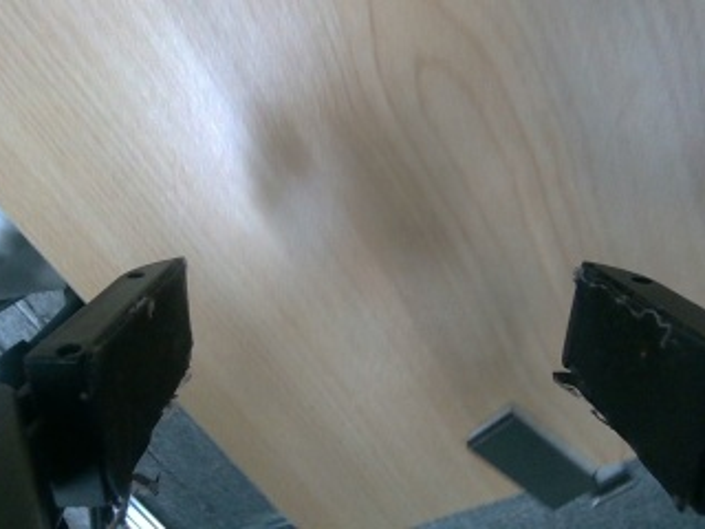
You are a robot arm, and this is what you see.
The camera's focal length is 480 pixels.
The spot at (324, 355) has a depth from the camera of 15.2 cm.
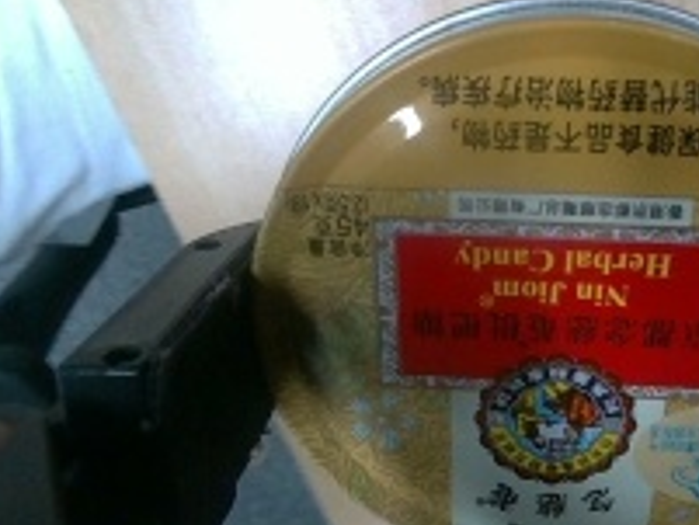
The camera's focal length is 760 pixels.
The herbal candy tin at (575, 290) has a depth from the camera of 7.5 cm.
